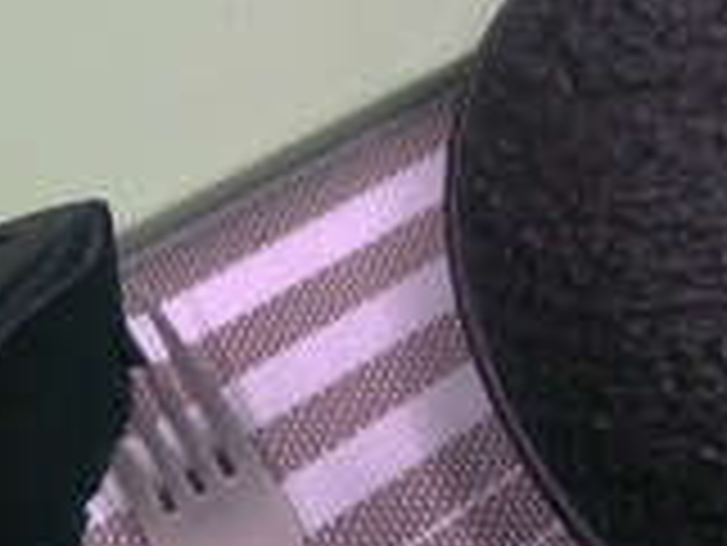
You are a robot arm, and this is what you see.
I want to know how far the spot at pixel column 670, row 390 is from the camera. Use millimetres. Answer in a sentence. In camera coordinates, the spot at pixel column 670, row 390 has a depth of 180 mm.
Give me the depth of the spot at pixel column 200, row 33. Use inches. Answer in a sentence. The distance between the lens and the spot at pixel column 200, row 33 is 9.4 in.
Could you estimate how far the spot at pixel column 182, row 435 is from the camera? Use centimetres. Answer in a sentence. From the viewpoint of this photo, the spot at pixel column 182, row 435 is 19.5 cm away.
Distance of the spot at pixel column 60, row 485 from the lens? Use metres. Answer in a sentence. The z-distance from the camera to the spot at pixel column 60, row 485 is 0.083 m.
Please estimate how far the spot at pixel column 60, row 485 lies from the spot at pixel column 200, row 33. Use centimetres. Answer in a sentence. The 3D distance between the spot at pixel column 60, row 485 and the spot at pixel column 200, row 33 comes to 17.3 cm.
